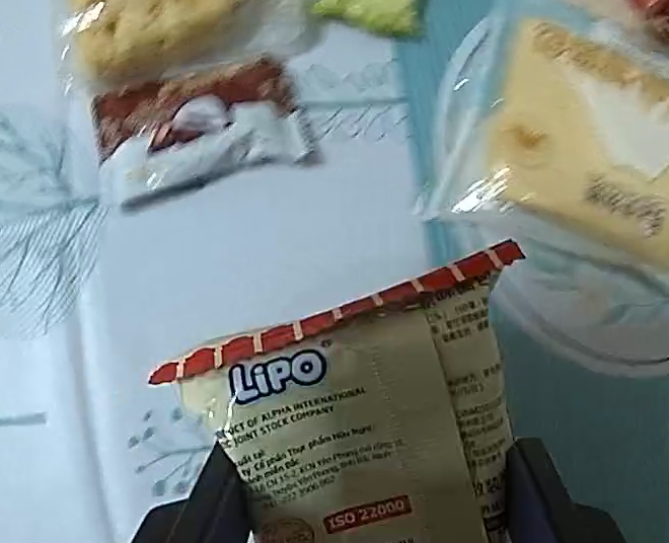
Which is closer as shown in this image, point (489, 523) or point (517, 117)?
point (489, 523)

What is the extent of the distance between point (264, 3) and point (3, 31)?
0.121 metres

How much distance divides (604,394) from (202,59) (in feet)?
0.753

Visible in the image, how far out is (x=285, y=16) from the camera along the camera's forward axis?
26.9cm

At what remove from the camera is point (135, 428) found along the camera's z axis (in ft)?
0.744

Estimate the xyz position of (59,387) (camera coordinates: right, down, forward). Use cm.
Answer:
(-10.7, 4.4, 22.4)

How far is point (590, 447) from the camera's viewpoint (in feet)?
0.843

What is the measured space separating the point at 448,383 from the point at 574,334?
189 mm

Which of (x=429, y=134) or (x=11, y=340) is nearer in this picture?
(x=11, y=340)

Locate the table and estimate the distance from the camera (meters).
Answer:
(52, 320), 0.228 meters

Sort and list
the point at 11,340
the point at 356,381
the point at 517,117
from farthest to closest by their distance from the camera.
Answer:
1. the point at 517,117
2. the point at 11,340
3. the point at 356,381

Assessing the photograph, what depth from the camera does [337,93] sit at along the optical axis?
266mm

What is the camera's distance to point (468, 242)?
265mm

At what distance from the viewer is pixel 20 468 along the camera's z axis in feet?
0.705

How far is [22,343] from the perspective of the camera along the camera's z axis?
224mm

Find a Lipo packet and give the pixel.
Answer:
(376, 421)

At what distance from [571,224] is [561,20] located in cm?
10.1

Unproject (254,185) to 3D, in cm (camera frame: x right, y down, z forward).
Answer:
(-3.2, -3.5, 25.2)

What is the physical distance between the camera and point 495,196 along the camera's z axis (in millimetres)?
264
